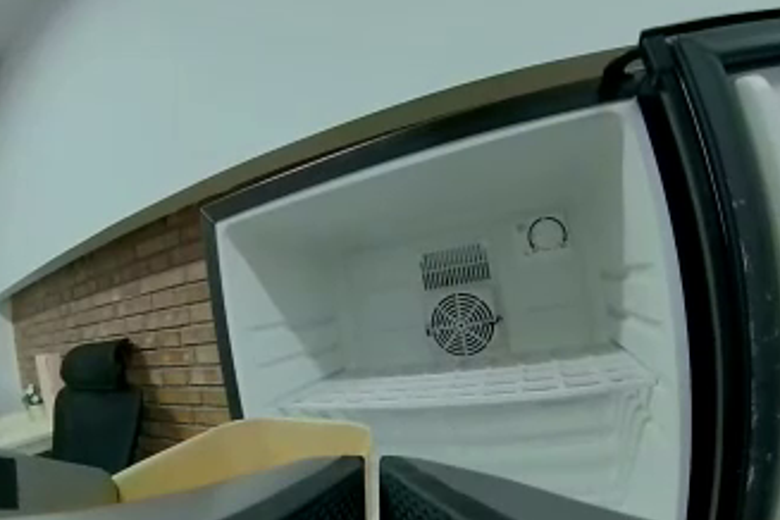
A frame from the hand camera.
The true width of the fan grille @ 461,325 is eight centimetres.
